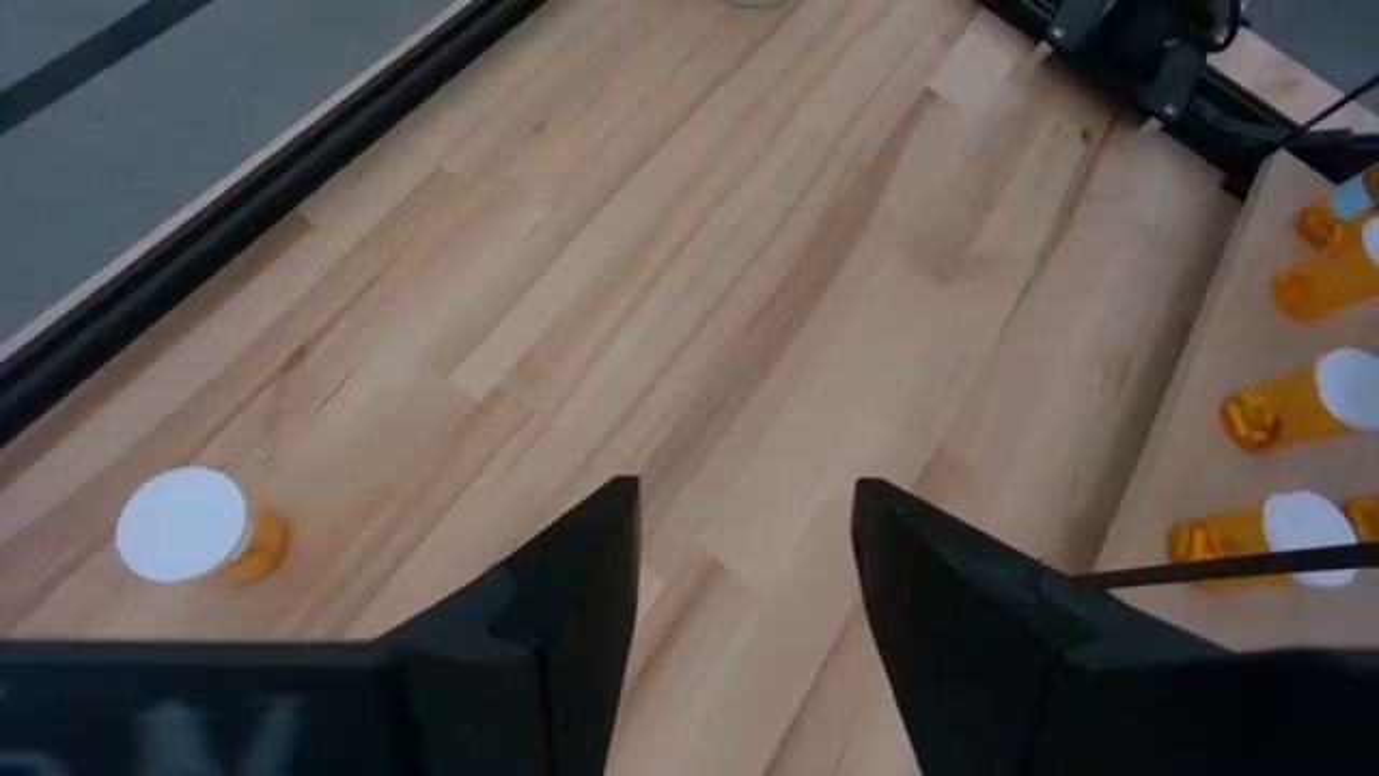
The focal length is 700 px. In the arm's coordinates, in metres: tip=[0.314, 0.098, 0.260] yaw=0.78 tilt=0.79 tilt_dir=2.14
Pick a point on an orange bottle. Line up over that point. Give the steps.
Orange bottle: at (190, 531)
Where the gripper would land: (606, 648)
Error right in the picture ≈ -0.172 m
Error up in the picture ≈ 0.035 m
Picture right, in the arm's axes = (cos(yaw), sin(yaw)) = (cos(0.78), sin(0.78)) = (0.711, 0.703)
Picture up, in the arm's axes = (-sin(yaw), cos(yaw)) = (-0.703, 0.711)
Move = error right × picture right + error up × picture up = -0.172 × (0.711, 0.703) + 0.035 × (-0.703, 0.711) = (-0.147, -0.096) m
New position = tip + move = (0.314, 0.098) + (-0.147, -0.096) = (0.167, 0.002) m
Length of the move = √((-0.147)² + (-0.096)²) = 0.176 m
Lined up to begin with (within 0.02 m)? 0.176 ≥ 0.02, so no
